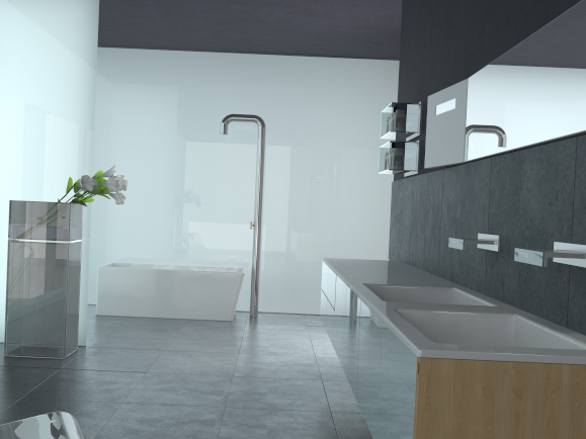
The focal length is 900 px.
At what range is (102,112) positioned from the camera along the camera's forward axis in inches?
514

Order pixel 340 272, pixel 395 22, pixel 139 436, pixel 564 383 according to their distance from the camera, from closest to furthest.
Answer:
1. pixel 564 383
2. pixel 139 436
3. pixel 340 272
4. pixel 395 22

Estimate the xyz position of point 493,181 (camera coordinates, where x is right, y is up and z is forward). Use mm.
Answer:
(1106, 209, 4988)

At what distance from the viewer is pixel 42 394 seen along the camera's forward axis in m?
6.88

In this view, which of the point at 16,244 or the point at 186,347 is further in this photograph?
the point at 186,347

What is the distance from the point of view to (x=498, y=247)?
15.7ft

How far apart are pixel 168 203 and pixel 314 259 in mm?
2284

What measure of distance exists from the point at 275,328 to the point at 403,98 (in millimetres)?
3885

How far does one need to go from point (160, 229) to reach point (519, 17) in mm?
9050

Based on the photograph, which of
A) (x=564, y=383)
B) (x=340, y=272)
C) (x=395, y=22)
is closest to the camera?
(x=564, y=383)

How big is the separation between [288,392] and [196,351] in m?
2.14

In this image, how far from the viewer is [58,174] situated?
924 centimetres

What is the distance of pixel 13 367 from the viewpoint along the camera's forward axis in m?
7.95

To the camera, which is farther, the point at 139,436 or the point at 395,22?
the point at 395,22

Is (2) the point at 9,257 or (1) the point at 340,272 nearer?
(1) the point at 340,272

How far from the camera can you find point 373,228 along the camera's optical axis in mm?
13165

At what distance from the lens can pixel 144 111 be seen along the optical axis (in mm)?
13072

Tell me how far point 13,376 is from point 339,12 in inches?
213

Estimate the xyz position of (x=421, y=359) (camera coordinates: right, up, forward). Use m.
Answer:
(0.41, -0.45, 2.87)

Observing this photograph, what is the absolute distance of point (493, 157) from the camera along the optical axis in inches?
197

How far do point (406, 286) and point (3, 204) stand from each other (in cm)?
528

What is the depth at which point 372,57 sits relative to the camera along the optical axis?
514 inches

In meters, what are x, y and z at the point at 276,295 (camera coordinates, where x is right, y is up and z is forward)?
(-0.24, -1.12, 13.15)
